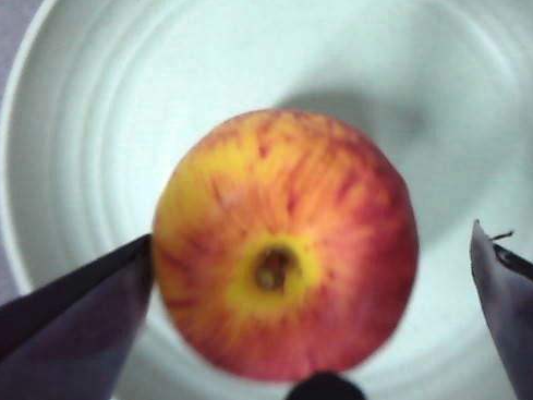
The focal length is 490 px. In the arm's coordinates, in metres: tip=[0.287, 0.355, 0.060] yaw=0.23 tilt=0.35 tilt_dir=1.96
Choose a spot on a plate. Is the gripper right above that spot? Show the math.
Plate: pixel (422, 19)
Going straight down, the gripper lands at: (317, 248)
Gap right in the picture ≈ 0.033 m
Gap up in the picture ≈ 0.070 m
Picture right, in the arm's axes = (cos(yaw), sin(yaw)) = (cos(0.23), sin(0.23)) = (0.974, 0.228)
Picture up, in the arm's axes = (-sin(yaw), cos(yaw)) = (-0.228, 0.974)
Move = gap right × picture right + gap up × picture up = 0.033 × (0.974, 0.228) + 0.070 × (-0.228, 0.974) = (0.016, 0.076) m
Target = tip + move = (0.287, 0.355) + (0.016, 0.076) = (0.303, 0.431) m
Distance to move = √(0.016² + 0.076²) = 0.078 m
Lined up (within 0.02 m)? 0.078 ≥ 0.02, so no
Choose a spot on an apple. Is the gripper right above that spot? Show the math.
Apple: pixel (286, 241)
Going straight down, the gripper lands at: (317, 248)
Gap right in the picture ≈ -0.005 m
Gap up in the picture ≈ 0.008 m
Picture right, in the arm's axes = (cos(yaw), sin(yaw)) = (cos(0.23), sin(0.23)) = (0.974, 0.228)
Picture up, in the arm's axes = (-sin(yaw), cos(yaw)) = (-0.228, 0.974)
Move = gap right × picture right + gap up × picture up = -0.005 × (0.974, 0.228) + 0.008 × (-0.228, 0.974) = (-0.007, 0.007) m
Target = tip + move = (0.287, 0.355) + (-0.007, 0.007) = (0.280, 0.362) m
Distance to move = √((-0.007)² + 0.007²) = 0.010 m
Lined up (within 0.02 m)? 0.010 < 0.02, so yes
